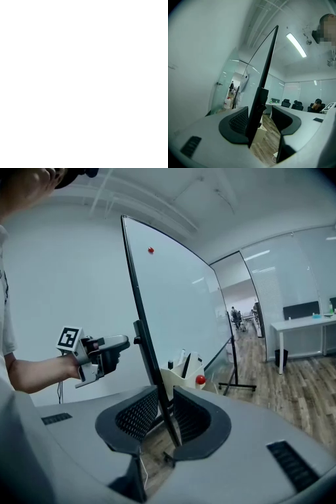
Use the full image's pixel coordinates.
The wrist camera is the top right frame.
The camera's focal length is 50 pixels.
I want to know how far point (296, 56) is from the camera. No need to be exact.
1.8m
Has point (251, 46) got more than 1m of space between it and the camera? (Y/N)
Y
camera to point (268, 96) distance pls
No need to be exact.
2.6m
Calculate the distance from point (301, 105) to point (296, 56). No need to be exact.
2.5m
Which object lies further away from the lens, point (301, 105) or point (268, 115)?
point (268, 115)
